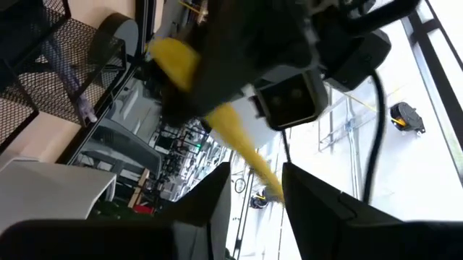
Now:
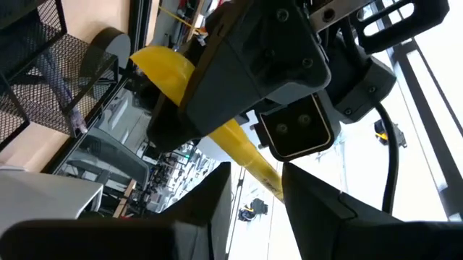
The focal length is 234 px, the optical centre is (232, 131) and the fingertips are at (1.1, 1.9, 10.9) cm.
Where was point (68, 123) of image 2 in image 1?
[77, 111]
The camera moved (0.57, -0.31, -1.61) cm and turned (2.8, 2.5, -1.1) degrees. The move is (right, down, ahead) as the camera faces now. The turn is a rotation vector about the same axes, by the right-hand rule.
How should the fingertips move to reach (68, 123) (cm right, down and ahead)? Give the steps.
Same point in image 1: (77, 111)
Lens distortion: small
Without the rotation = (77, 111) rotated by (-2.8, -2.5, 1.1) degrees = (63, 119)
Disparity in x = 63 - 68 = -5 px, too small to triangulate
Depth ≈ 24.8 cm
Right of the camera ≈ -17.6 cm
Down from the camera ≈ -0.9 cm
Offset = (right, down, depth) - fingertips = (-17.6, -0.9, 24.8) - (1.1, 1.9, 10.9) = (-18.7, -2.8, 13.9) cm
Between the fingers? no
